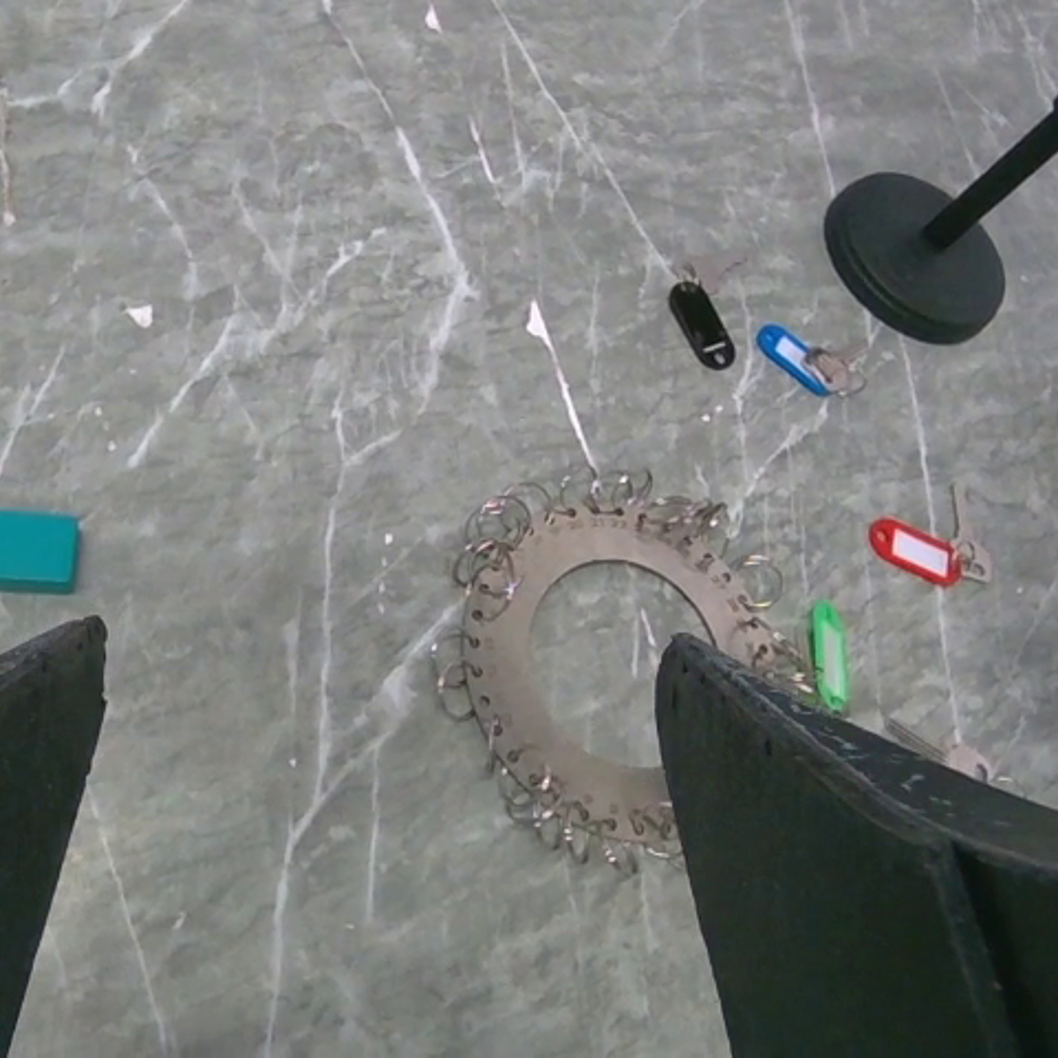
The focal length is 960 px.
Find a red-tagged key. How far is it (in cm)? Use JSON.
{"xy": [909, 549], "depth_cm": 45.0}
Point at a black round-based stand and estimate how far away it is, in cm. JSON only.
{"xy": [929, 287], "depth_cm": 51.3}
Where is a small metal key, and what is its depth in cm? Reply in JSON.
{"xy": [973, 560], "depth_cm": 46.1}
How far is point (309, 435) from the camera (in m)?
0.39
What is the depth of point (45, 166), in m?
0.40
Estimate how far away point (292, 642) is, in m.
0.35
